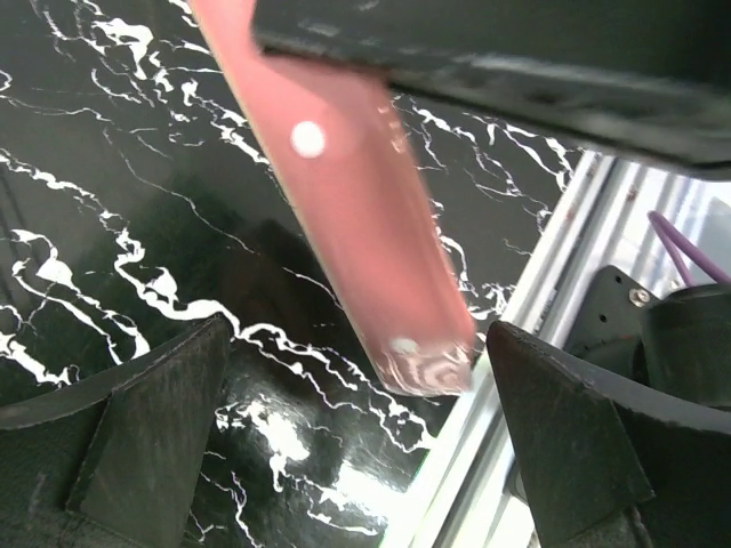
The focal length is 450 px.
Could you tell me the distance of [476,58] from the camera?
5.8 cm

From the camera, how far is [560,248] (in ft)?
1.221

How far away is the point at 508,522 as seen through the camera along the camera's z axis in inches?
11.24

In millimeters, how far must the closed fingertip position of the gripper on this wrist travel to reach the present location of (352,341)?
150

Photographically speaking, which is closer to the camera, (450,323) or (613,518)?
(613,518)

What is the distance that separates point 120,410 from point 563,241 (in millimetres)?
367

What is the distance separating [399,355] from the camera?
4.26 inches

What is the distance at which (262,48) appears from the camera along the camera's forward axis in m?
0.078

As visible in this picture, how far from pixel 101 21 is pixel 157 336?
24.2 cm

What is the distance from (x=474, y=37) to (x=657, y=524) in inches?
3.11

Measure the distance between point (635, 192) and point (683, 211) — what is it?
0.174ft

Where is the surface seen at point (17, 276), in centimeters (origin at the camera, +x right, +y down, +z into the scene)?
(-20.5, -0.1, 25.8)

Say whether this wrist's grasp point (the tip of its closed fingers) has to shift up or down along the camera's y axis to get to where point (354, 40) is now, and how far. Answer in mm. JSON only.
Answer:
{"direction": "up", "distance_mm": 55}

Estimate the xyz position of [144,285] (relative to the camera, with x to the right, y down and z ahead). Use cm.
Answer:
(-13.8, 0.5, 27.4)

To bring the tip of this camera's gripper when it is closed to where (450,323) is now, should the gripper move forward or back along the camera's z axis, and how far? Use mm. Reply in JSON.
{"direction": "back", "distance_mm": 49}

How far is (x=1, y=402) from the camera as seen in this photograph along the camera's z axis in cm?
23.7

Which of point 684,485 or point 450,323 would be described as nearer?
point 684,485

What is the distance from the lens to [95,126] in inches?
11.75

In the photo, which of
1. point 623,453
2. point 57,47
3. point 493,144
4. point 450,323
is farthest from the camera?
point 493,144

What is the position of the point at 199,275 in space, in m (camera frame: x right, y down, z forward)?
(-0.108, -0.002, 0.285)

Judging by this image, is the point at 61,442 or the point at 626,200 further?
the point at 626,200

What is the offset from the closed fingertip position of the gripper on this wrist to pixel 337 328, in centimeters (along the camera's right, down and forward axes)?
(-1.8, 1.4, 14.8)

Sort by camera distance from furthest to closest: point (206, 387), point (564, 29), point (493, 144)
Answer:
1. point (493, 144)
2. point (206, 387)
3. point (564, 29)

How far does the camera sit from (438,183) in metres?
0.356

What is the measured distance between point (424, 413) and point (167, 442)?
0.216 meters

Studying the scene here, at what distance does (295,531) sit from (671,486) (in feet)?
0.778

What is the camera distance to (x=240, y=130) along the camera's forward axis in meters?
0.325
